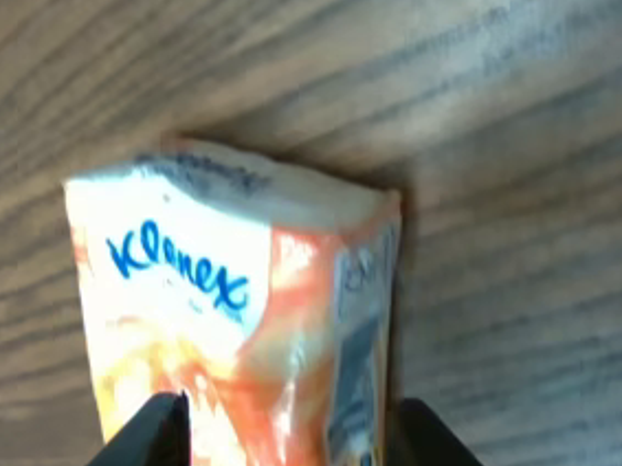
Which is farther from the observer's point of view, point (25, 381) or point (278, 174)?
point (25, 381)

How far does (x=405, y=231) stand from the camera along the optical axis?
124 mm

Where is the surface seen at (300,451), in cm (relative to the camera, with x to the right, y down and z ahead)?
(-0.2, 3.3, 11.3)

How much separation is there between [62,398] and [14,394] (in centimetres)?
1.9

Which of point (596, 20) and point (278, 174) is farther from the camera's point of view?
point (278, 174)

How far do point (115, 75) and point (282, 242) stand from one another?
6.1 cm

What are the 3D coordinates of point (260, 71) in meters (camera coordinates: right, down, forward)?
(-0.009, -0.029, 0.125)

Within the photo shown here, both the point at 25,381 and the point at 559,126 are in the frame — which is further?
the point at 25,381

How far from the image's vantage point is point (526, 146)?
110mm

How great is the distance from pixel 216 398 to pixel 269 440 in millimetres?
10

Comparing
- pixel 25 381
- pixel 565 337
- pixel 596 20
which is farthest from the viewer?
pixel 25 381

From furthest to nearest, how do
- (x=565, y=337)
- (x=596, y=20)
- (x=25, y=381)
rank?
(x=25, y=381) > (x=565, y=337) > (x=596, y=20)

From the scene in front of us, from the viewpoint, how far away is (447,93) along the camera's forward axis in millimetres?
112

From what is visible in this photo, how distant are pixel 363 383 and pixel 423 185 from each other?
0.114 feet

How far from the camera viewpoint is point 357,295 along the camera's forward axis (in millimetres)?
112

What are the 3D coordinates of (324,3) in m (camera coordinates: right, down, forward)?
(0.002, -0.038, 0.115)

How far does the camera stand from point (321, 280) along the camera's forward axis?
10.3cm

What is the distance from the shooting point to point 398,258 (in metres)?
0.127

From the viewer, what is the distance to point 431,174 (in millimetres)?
119

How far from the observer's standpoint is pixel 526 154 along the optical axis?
11.1 centimetres

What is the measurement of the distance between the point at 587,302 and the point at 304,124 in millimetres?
55

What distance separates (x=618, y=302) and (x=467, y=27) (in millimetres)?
49

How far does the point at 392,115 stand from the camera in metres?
0.117
